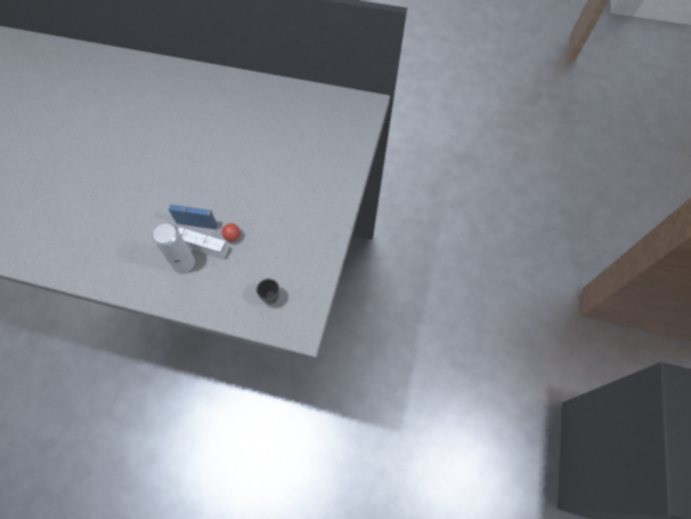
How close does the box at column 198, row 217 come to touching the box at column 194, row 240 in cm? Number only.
2.9
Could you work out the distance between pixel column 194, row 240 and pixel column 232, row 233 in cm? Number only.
8.5
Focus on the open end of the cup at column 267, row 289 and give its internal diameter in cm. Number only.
4.4
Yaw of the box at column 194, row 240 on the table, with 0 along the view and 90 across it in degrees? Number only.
74
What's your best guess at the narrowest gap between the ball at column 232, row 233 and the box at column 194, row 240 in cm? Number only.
1.2
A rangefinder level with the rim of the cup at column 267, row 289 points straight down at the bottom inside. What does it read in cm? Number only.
4.3
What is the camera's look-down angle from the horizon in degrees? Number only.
62
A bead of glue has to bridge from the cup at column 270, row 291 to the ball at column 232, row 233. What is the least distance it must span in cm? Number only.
13.7
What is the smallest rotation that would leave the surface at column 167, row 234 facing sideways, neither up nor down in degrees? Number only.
89
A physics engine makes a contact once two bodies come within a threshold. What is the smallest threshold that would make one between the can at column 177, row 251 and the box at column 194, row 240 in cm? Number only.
1.1
